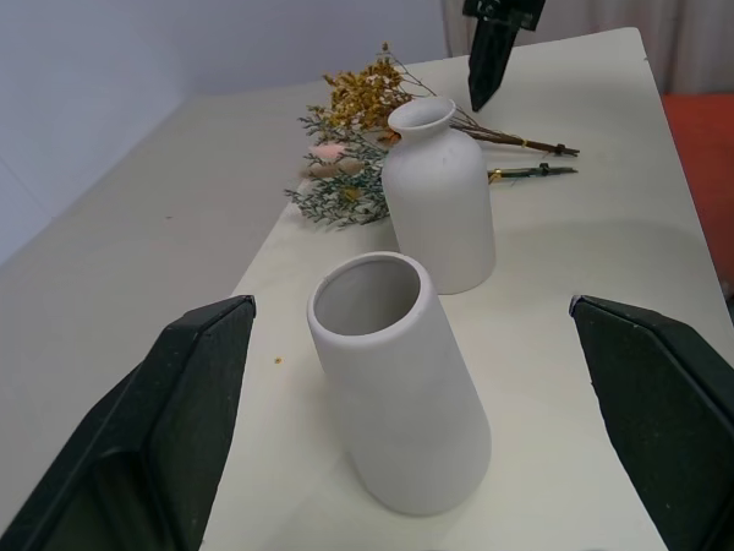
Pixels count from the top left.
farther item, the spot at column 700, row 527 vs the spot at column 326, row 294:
The spot at column 326, row 294.
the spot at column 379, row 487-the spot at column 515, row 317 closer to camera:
The spot at column 379, row 487.
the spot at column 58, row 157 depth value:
68.6 cm.
